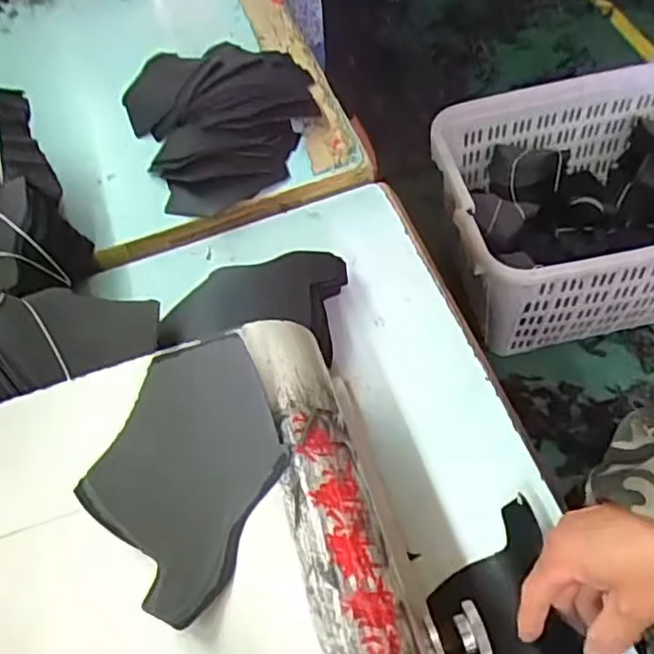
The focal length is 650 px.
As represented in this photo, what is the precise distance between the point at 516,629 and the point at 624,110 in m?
1.38

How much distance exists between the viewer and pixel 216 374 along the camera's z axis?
1.254 feet

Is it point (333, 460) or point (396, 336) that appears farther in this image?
point (396, 336)

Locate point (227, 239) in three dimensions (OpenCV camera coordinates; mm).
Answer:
(-99, -87, 645)

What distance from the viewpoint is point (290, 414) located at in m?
0.39

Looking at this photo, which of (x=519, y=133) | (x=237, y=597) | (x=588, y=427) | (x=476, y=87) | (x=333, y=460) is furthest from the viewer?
(x=476, y=87)

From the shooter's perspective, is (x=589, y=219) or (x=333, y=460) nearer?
(x=333, y=460)

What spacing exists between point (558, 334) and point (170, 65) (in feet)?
3.10

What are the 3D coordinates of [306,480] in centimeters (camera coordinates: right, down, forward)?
(-1.1, 8.5, 36.1)

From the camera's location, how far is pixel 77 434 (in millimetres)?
394

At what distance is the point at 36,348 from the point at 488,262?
0.87 m

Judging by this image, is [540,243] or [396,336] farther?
[540,243]

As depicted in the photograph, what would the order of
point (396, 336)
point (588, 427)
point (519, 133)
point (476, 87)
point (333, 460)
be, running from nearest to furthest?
1. point (333, 460)
2. point (396, 336)
3. point (588, 427)
4. point (519, 133)
5. point (476, 87)

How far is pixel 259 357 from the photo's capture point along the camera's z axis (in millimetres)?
407

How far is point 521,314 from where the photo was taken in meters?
1.27

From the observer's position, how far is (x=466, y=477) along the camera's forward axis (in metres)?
0.50

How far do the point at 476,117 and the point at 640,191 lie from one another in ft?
1.30

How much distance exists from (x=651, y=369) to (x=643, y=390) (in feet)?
0.17

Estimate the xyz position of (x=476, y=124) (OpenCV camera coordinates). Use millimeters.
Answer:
(326, -443, 1418)

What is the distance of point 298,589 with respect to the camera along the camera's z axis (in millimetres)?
332

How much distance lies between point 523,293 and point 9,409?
95.4 centimetres

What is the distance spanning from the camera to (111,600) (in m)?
0.34

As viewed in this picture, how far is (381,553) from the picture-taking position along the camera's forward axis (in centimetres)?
35.1
